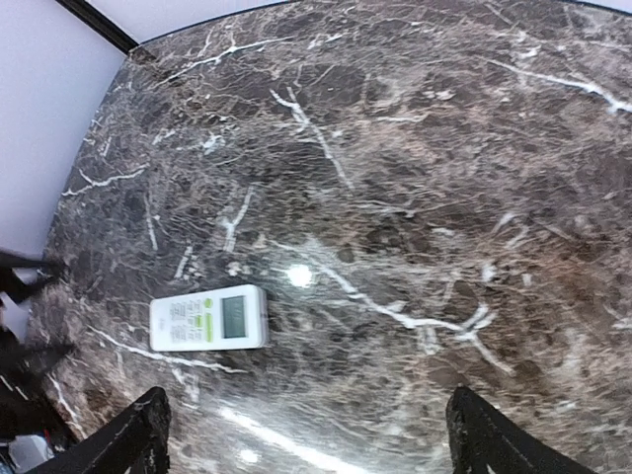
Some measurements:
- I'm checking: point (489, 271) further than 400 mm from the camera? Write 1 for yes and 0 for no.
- 0
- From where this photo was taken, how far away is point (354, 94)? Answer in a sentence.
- Point (354, 94) sits about 315 mm away.
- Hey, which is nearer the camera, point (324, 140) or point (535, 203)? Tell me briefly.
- Point (535, 203), by the look of it.
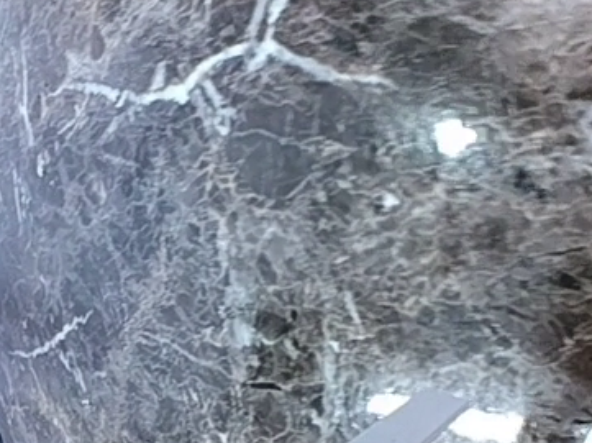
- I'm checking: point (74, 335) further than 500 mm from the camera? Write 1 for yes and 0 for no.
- 0
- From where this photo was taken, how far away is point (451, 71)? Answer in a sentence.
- Point (451, 71) sits about 112 mm away.
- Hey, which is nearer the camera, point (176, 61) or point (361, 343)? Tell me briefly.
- Point (361, 343), by the look of it.
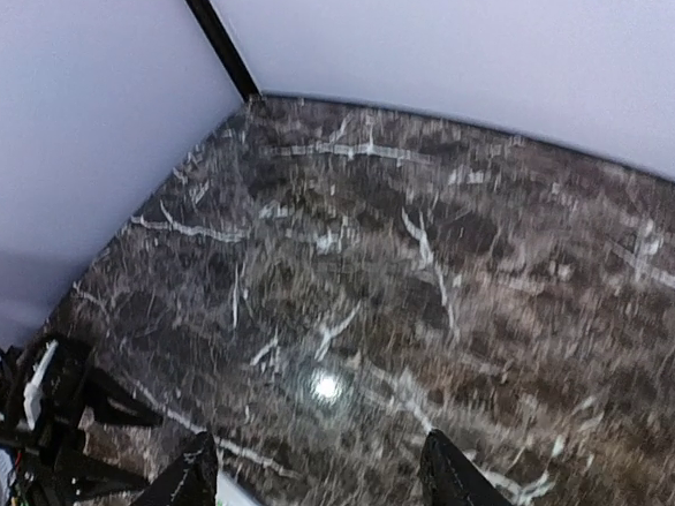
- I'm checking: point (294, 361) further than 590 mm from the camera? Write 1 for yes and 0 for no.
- 0
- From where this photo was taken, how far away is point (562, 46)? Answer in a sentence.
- Point (562, 46) sits about 351 mm away.
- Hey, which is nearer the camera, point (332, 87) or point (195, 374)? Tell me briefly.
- Point (195, 374), by the look of it.
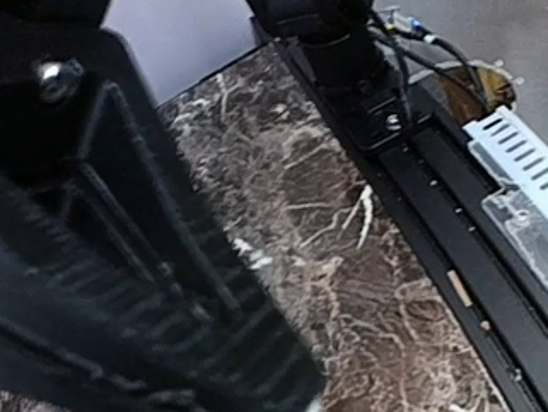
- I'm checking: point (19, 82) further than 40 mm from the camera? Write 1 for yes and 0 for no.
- 1
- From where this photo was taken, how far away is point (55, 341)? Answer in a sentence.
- Point (55, 341) sits about 65 mm away.
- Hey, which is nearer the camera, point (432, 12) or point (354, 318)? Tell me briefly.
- Point (354, 318), by the look of it.
